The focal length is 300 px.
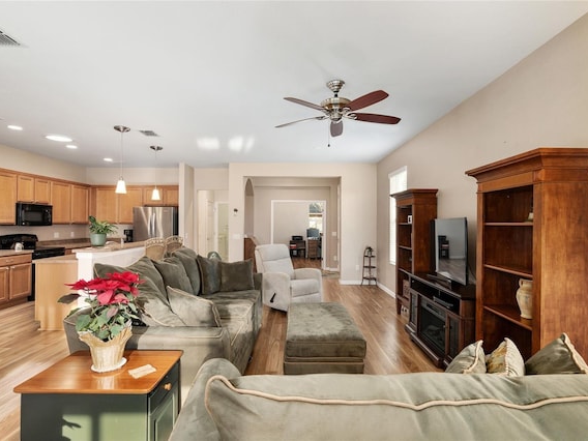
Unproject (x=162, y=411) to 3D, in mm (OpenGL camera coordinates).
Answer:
(-686, -993, -1588)

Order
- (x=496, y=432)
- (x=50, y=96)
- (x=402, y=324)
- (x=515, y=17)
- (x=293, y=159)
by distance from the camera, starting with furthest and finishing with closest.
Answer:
1. (x=293, y=159)
2. (x=402, y=324)
3. (x=50, y=96)
4. (x=515, y=17)
5. (x=496, y=432)

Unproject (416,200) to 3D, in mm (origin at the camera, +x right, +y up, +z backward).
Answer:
(1636, 269, -4047)

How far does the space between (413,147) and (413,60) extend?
2457 millimetres

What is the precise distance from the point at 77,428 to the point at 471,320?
280cm

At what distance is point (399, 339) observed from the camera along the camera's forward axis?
3.60 metres

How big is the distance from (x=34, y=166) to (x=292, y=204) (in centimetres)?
778

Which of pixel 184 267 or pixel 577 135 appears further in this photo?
pixel 184 267

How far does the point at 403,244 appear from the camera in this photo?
4637mm

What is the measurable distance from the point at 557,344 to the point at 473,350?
0.96 ft

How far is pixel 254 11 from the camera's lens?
1.94 m

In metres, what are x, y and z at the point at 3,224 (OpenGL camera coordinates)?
(-4.83, -0.06, -5.10)

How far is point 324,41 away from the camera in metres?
2.26

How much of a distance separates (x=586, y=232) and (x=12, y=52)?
4.30 m

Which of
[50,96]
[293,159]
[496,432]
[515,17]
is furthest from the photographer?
[293,159]

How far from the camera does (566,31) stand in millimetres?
2081

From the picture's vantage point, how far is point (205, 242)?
26.4ft

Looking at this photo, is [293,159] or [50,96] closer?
[50,96]

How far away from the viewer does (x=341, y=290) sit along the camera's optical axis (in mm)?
6177

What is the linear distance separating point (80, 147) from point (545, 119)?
6535mm

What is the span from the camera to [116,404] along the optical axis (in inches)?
56.2

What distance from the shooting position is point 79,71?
9.04ft

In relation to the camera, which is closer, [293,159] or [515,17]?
[515,17]
